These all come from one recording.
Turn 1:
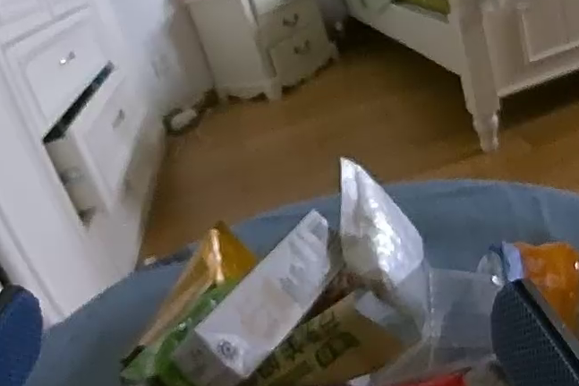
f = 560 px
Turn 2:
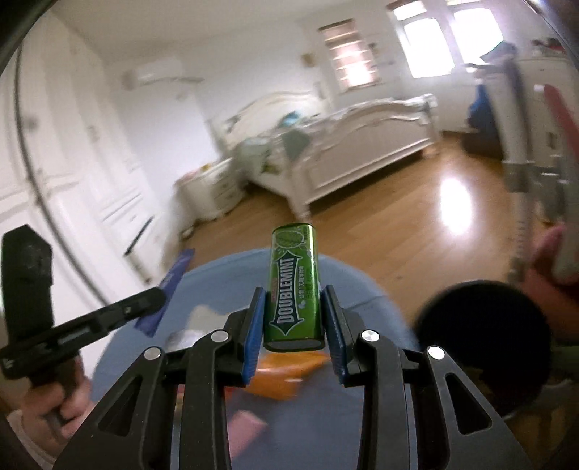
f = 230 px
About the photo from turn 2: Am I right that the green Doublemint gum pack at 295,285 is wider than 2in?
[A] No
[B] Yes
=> A
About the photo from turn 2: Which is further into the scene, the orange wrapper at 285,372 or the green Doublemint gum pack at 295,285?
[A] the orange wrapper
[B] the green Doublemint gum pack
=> A
